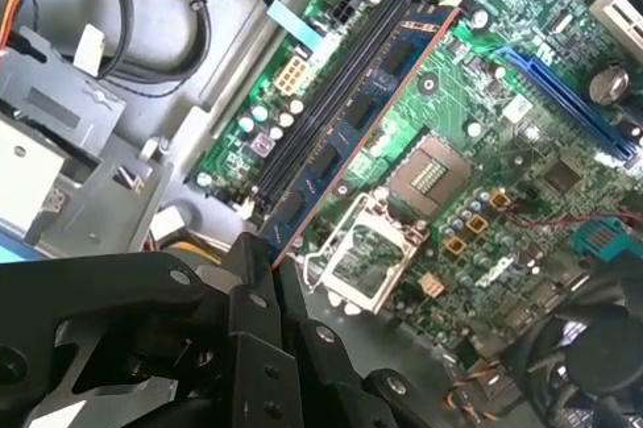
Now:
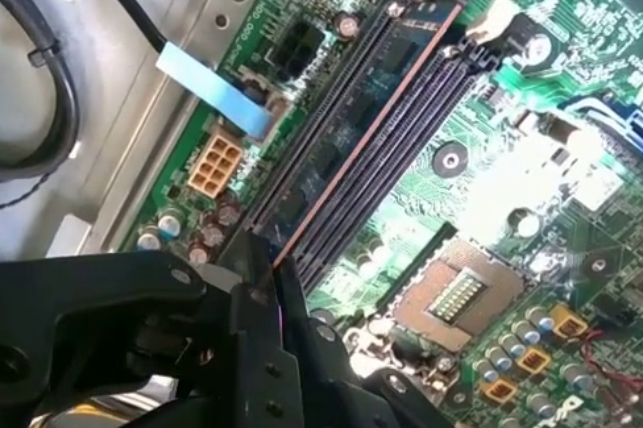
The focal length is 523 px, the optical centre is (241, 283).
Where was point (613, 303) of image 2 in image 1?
[527, 187]
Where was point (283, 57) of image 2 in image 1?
[338, 12]
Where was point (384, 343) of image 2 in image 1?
[382, 205]
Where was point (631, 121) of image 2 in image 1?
[531, 63]
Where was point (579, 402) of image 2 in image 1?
[508, 262]
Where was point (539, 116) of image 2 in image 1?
[481, 59]
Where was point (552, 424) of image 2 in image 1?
[491, 278]
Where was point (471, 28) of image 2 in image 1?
[440, 2]
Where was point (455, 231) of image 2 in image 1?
[430, 130]
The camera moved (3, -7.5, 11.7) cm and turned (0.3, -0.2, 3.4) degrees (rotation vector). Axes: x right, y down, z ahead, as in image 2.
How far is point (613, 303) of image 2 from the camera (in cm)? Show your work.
Same point in image 1: (527, 187)
Lens distortion: small
Without the rotation = (527, 187) rotated by (-0.3, 0.2, -3.4) degrees = (523, 173)
Shift in y = 173 - 303 = -130 px
Pixels from centre = 173 - 283 = -110 px
Depth = (focal length * move down - pixels from centre * move ahead) / shift = (523 * (-7.5) - (-110) * 11.7) / (-130) = (-3922.5 - (-1287)) / (-130) = -2635.5 / (-130) = 20.3 cm
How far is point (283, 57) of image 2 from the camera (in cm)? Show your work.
Same point in image 1: (338, 12)
Lens distortion: small
Without the rotation = (338, 12) rotated by (-0.3, 0.2, -3.4) degrees = (323, 10)
Shift in y = 10 - 57 = -47 px
Pixels from centre = 10 - 283 = -273 px
Depth = (focal length * move down - pixels from centre * move ahead) / shift = (523 * (-7.5) - (-273) * 11.7) / (-47) = (-3922.5 - (-3194.1)) / (-47) = -728.4 / (-47) = 15.5 cm
